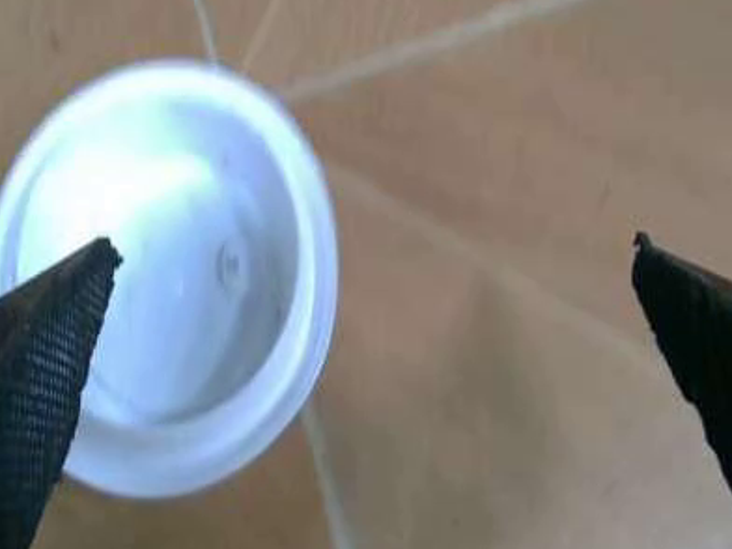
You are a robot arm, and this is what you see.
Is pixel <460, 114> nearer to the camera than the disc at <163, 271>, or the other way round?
the disc at <163, 271>

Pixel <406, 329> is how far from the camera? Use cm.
20.1 cm

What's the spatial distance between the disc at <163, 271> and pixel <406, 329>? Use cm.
7.9 cm

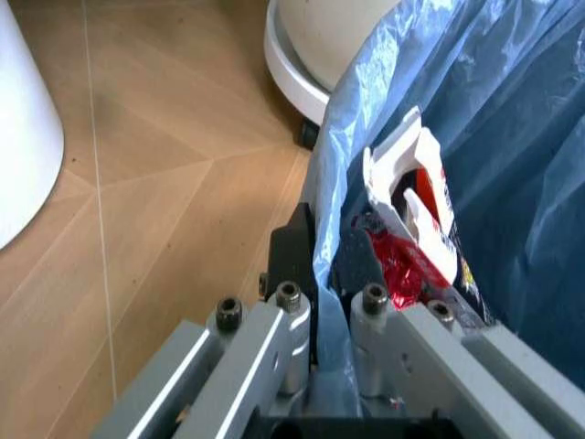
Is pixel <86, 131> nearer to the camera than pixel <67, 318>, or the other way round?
pixel <67, 318>

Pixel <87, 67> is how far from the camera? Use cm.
59.4 cm

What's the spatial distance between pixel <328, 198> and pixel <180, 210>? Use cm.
44.2 cm

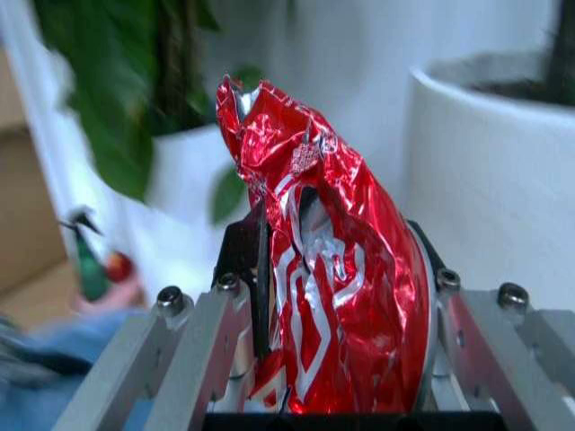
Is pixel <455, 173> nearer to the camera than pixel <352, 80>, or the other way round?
pixel <455, 173>

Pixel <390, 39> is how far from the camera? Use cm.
71.9 cm

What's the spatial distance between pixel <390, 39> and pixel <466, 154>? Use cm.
54.4 cm

